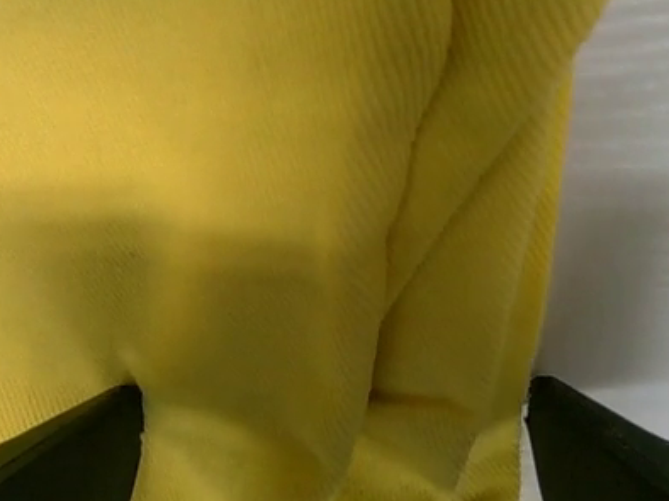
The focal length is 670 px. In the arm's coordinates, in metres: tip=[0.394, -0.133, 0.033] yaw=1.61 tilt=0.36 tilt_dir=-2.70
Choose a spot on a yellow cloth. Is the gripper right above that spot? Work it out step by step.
Yellow cloth: pixel (213, 151)
Where the gripper would land: (334, 395)
Gap right in the picture ≈ -0.018 m
Gap up in the picture ≈ 0.057 m
Picture right, in the arm's axes = (cos(yaw), sin(yaw)) = (cos(1.61), sin(1.61)) = (-0.039, 0.999)
Picture up, in the arm's axes = (-sin(yaw), cos(yaw)) = (-0.999, -0.039)
Move = gap right × picture right + gap up × picture up = -0.018 × (-0.039, 0.999) + 0.057 × (-0.999, -0.039) = (-0.056, -0.020) m
Goal = tip + move = (0.394, -0.133) + (-0.056, -0.020) = (0.338, -0.153) m
Distance to move = √((-0.056)² + (-0.020)²) = 0.059 m
Lined up (within 0.02 m)? 0.059 ≥ 0.02, so no
